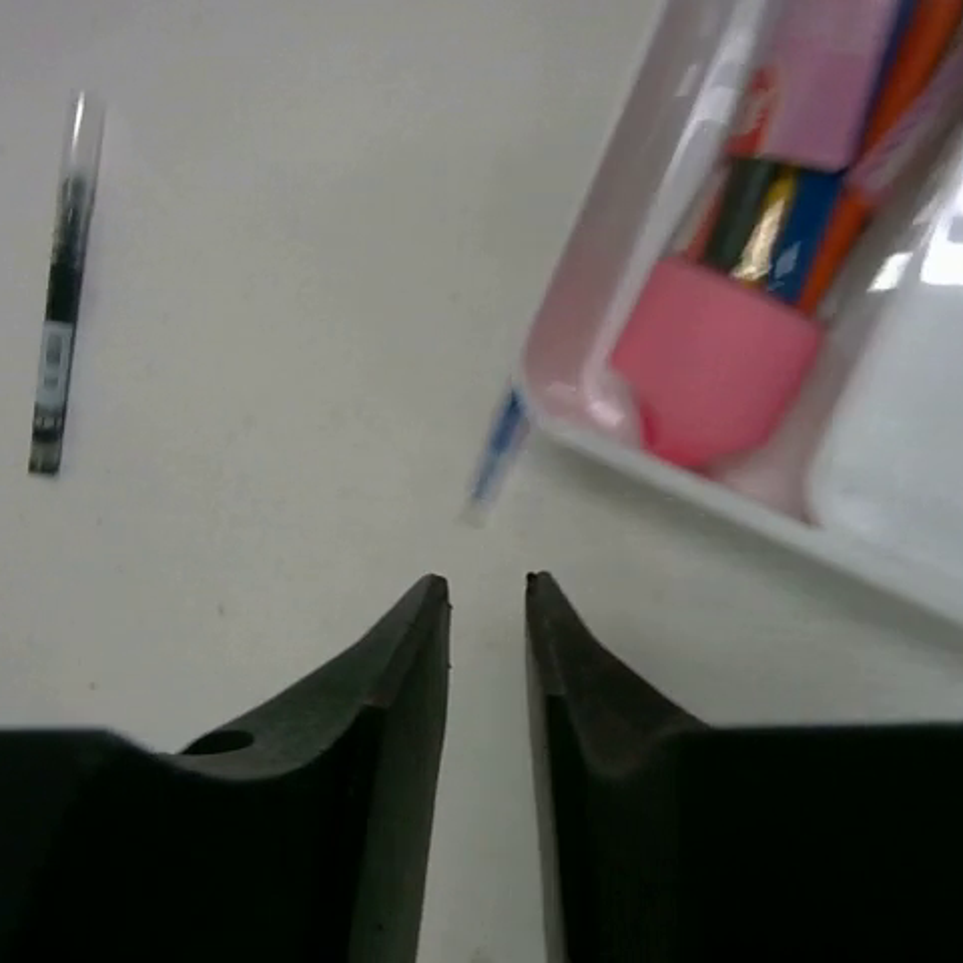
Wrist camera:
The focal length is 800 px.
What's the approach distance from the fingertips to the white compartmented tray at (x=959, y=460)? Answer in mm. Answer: 39 mm
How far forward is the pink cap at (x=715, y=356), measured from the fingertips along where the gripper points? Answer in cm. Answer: 4.6 cm
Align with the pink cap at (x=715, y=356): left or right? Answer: right
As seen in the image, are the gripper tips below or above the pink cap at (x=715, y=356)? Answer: below
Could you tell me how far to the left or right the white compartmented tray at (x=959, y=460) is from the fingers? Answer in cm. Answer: right 10.8 cm
